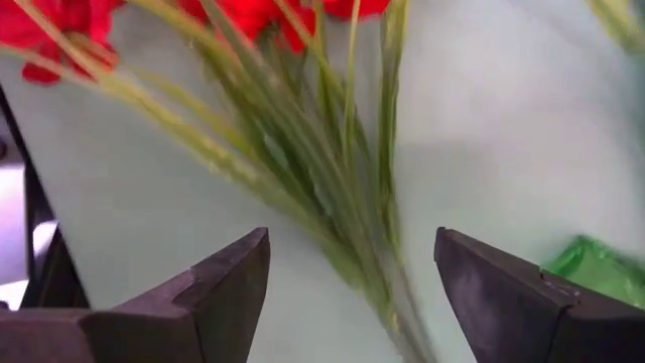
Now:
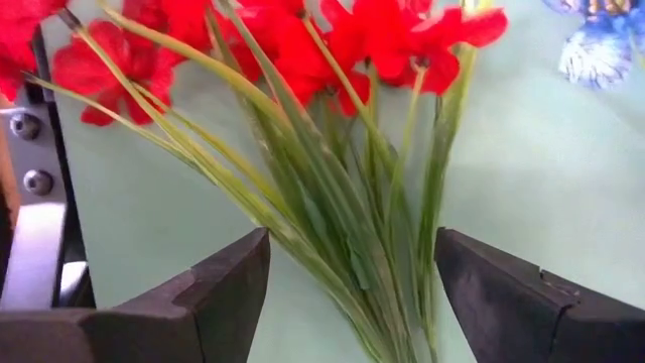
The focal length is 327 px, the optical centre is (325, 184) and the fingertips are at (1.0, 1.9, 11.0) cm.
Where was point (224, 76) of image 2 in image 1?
[167, 16]
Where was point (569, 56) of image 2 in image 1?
out of view
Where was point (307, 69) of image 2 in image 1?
[249, 2]
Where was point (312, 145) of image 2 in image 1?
[265, 81]
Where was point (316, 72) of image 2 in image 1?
[259, 4]
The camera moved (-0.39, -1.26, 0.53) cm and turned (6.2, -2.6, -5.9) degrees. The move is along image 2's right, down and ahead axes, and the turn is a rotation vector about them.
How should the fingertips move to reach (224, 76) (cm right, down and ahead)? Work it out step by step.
In image 1: (167, 16)
Lens distortion: small
With the camera's turn undone = (167, 16) rotated by (-6.2, 2.6, 5.9) degrees = (207, 48)
Parallax in y = 48 - 76 = -28 px
Pixels from centre = 48 - 184 = -136 px
Depth = (focal length · move down - pixels from centre · move ahead) / parallax = (327 · (-1.26) - (-136) · 0.53) / (-28) = (-412.02 - (-72.08)) / (-28) = -339.94 / (-28) = 12.1 cm
Right of the camera = (x - centre x) · depth / focal length = (224 - 325) · 12.1 / 327 = -3.7 cm
Down from the camera = (y - centre y) · depth / focal length = (76 - 184) · 12.1 / 327 = -4.0 cm
From the fingertips = (right, down, depth) - fingertips = (-3.7, -4.0, 12.1) - (1.0, 1.9, 11.0) = (-4.7, -5.9, 1.1) cm
Is that point where the fingertips would close? no
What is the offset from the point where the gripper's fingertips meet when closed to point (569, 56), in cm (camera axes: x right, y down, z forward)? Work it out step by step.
In image 1: out of view, so can't triangulate
Depth by eye ≈ 12.4 cm
Right of the camera ≈ 9.4 cm
Down from the camera ≈ -4.9 cm
From the fingertips = (right, down, depth) - fingertips = (9.4, -4.9, 12.4) - (1.0, 1.9, 11.0) = (8.4, -6.8, 1.4) cm
Is that point where the fingertips would close? no
